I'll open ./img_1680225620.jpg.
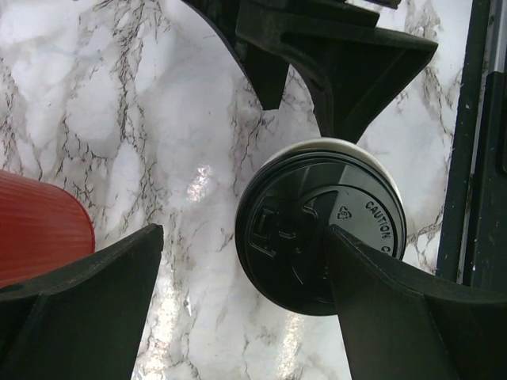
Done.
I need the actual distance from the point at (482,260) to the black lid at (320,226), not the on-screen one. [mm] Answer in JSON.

{"estimate_mm": 239}

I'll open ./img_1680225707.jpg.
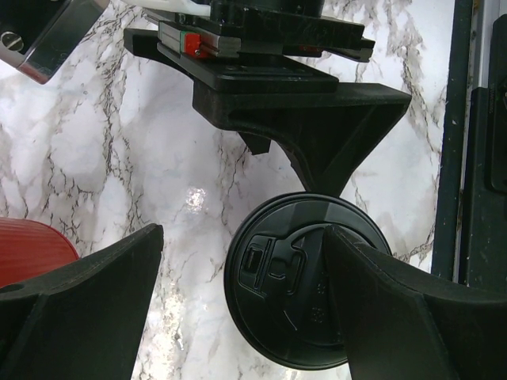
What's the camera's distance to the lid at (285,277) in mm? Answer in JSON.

{"estimate_mm": 148}

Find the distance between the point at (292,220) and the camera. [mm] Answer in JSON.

{"estimate_mm": 151}

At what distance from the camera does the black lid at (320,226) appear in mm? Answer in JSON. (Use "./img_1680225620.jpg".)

{"estimate_mm": 150}

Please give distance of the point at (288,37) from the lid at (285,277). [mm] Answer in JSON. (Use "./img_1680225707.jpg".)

{"estimate_mm": 103}

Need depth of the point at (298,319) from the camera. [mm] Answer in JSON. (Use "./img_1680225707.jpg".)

{"estimate_mm": 146}

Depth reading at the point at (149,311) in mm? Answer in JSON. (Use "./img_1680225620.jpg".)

{"estimate_mm": 250}

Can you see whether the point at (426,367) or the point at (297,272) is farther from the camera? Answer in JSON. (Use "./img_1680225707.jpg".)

{"estimate": "point at (297,272)"}

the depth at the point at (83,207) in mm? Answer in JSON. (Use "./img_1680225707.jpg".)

{"estimate_mm": 259}

